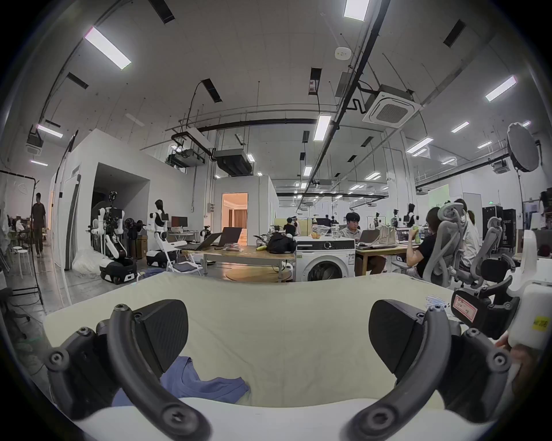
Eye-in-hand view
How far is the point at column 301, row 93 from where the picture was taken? 13.9 feet.
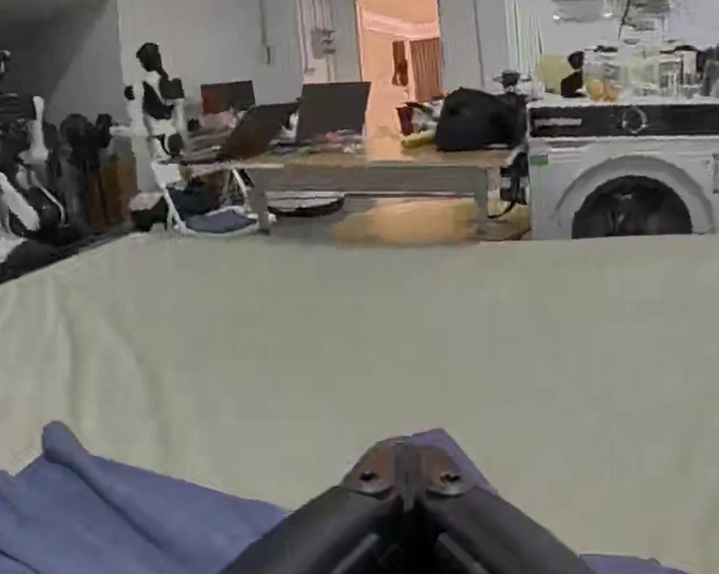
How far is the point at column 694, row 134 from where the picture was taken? 3.7 feet.
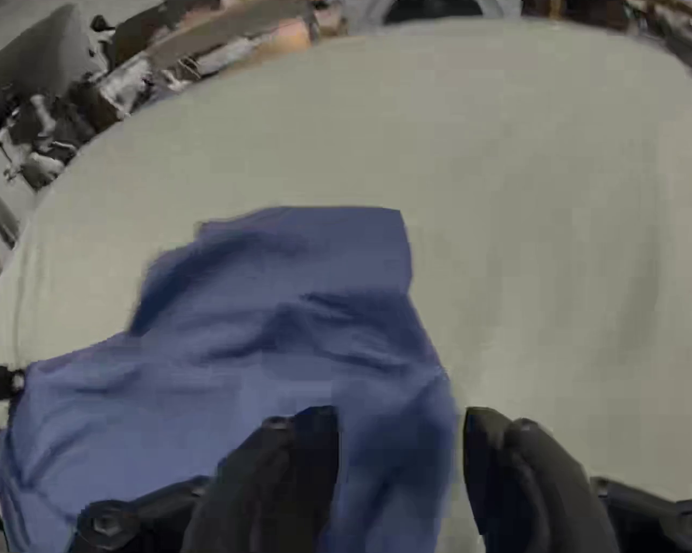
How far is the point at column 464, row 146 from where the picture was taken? 0.7 feet.
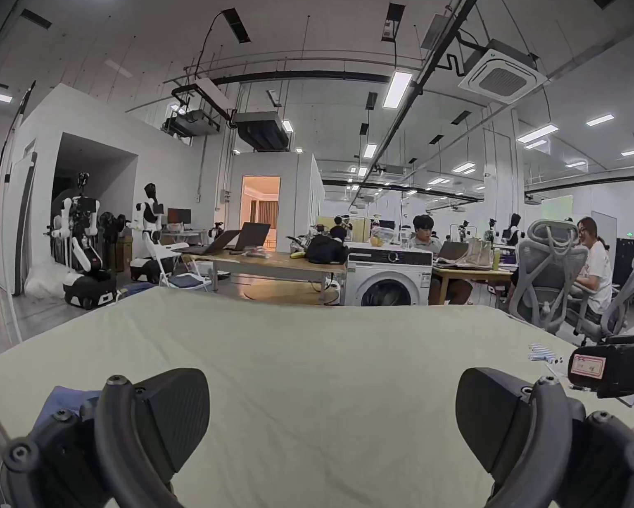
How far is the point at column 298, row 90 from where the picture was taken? 20.1 feet.
